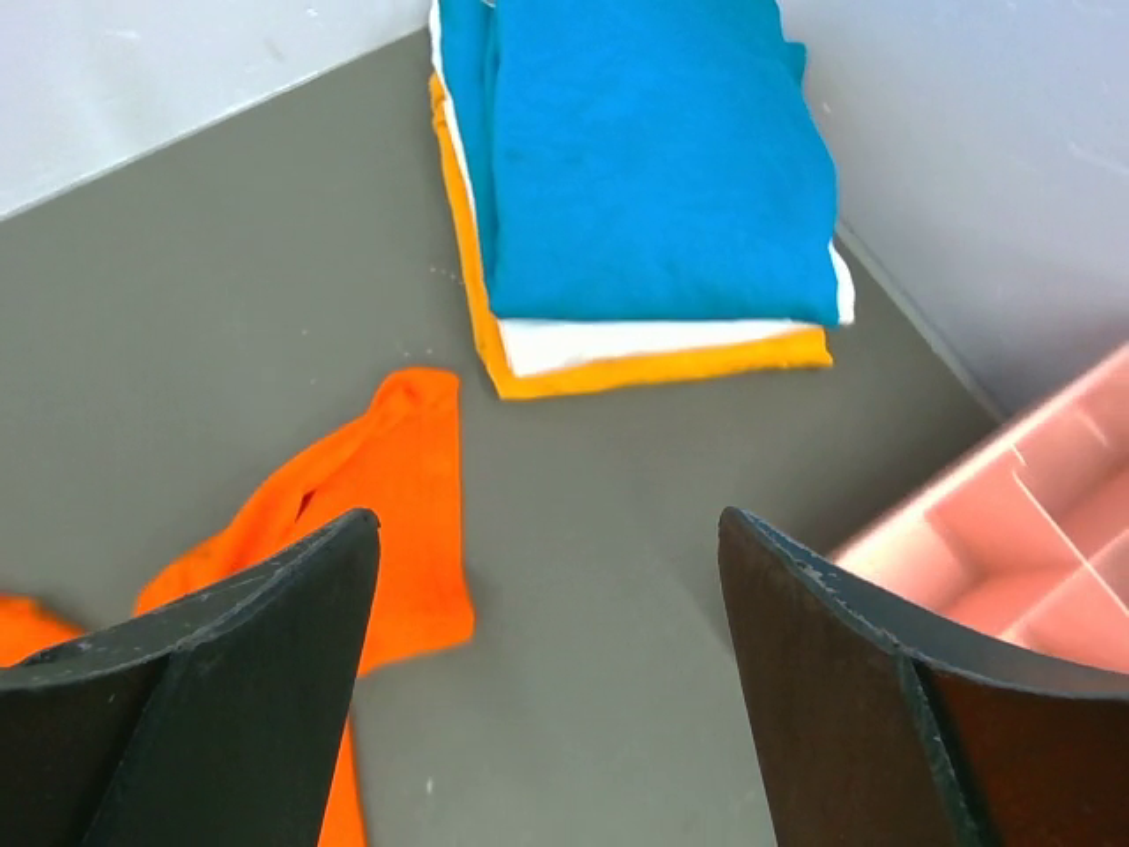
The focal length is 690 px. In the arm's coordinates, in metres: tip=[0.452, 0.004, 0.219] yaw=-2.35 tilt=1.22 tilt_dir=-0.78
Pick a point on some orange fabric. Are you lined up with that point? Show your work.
Orange fabric: pixel (801, 348)
Spot straight below the gripper: (544, 610)
Offset right in the image ≈ 0.134 m
Offset up in the image ≈ 0.133 m
Image right, in the arm's axes = (cos(yaw), sin(yaw)) = (cos(-2.35), sin(-2.35)) = (-0.703, -0.711)
Image up, in the arm's axes = (-sin(yaw), cos(yaw)) = (0.711, -0.703)
Move = offset right * image right + offset up * image up = 0.134 * (-0.703, -0.711) + 0.133 * (0.711, -0.703) = (0.000, -0.189) m
Target = tip + move = (0.452, 0.004) + (0.000, -0.189) = (0.452, -0.185) m
Distance to move = sqrt(0.000^2 + (-0.189)^2) = 0.189 m
Lined up (within 0.02 m)? 0.189 >= 0.02, so no
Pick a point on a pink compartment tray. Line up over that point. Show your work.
Pink compartment tray: pixel (1013, 546)
Spot straight below the gripper: (544, 610)
Offset right in the image ≈ 0.219 m
Offset up in the image ≈ 0.026 m
Image right, in the arm's axes = (cos(yaw), sin(yaw)) = (cos(-2.35), sin(-2.35)) = (-0.703, -0.711)
Image up, in the arm's axes = (-sin(yaw), cos(yaw)) = (0.711, -0.703)
Move = offset right * image right + offset up * image up = 0.219 * (-0.703, -0.711) + 0.026 * (0.711, -0.703) = (-0.135, -0.174) m
Target = tip + move = (0.452, 0.004) + (-0.135, -0.174) = (0.317, -0.170) m
Distance to move = sqrt((-0.135)^2 + (-0.174)^2) = 0.220 m
Lined up before the move (within 0.02 m)? 0.220 >= 0.02, so no
